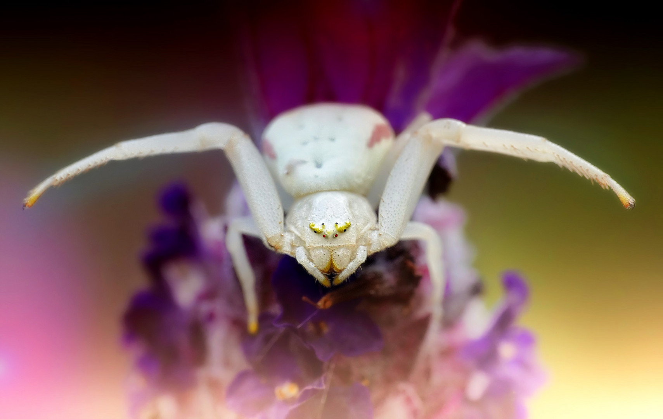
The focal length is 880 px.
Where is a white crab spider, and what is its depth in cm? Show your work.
Position in the image: (334, 187)
Edge pixels: (28, 196), (612, 182)
Apparent span = sqrt((612 - 28)^2 + (196 - 182)^2) = 584 px
Actual span ≈ 2.2 cm
Distance = focal length * actual span / apparent span = 880 * 2.2 / 584 = 3.3 cm
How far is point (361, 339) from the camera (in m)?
0.035
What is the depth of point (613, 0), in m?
0.037
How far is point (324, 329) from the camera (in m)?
0.035
